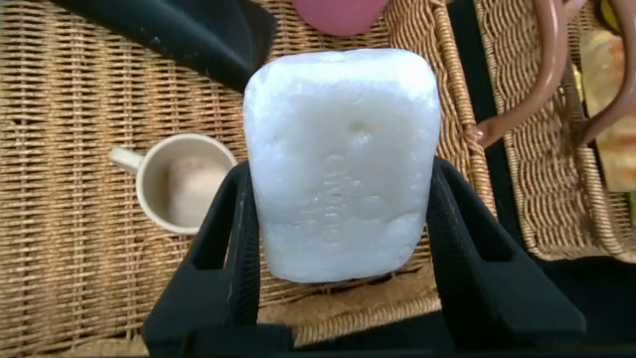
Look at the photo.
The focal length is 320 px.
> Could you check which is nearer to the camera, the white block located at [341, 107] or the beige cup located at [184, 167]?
the white block
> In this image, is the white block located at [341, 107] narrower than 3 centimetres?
no
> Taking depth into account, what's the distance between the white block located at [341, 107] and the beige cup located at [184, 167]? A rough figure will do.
~14 centimetres
